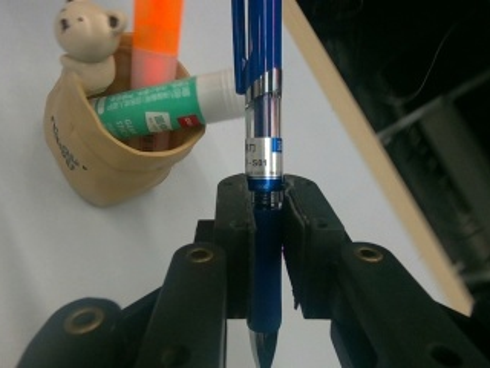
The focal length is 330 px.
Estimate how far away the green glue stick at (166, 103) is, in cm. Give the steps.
Real size ≈ 2.3 cm
Endpoints: (163, 84), (172, 129)
Size in the image = √((172 − 163)² + (129 − 84)²) = 46 px
Distance = focal length × real size / size in the image = 330 × 2.3 / 46 = 16.5 cm
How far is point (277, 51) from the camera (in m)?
0.085
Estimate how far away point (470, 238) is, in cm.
147.2
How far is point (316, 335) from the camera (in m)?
0.261
